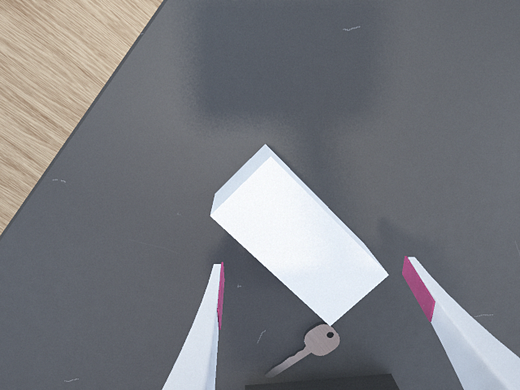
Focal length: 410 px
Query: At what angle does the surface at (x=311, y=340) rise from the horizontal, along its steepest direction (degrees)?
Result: 0 deg
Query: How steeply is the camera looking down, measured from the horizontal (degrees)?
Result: 75 deg
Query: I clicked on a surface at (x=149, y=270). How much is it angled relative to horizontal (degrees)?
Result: 0 deg
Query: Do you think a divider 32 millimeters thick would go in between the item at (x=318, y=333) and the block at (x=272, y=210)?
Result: Nope
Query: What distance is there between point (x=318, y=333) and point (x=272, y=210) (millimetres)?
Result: 94 millimeters
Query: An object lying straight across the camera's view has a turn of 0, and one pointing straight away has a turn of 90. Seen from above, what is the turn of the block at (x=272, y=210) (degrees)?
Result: 45 deg
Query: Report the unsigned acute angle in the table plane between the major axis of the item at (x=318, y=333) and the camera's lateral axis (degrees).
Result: 36 deg
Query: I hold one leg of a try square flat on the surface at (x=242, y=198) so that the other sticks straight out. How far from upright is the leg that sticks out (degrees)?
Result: 0 deg
